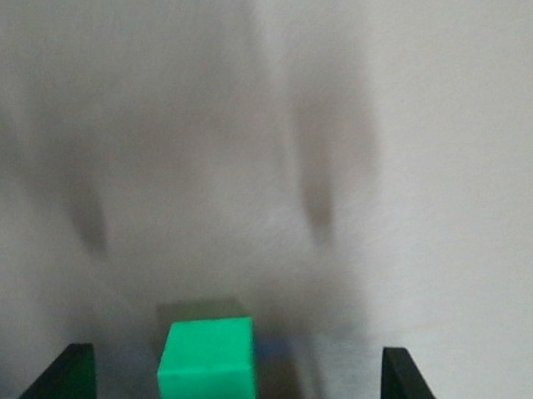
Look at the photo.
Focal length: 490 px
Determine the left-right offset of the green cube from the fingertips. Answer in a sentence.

The sideways correction needed to align the end effector with the green cube is 1.0 centimeters left.

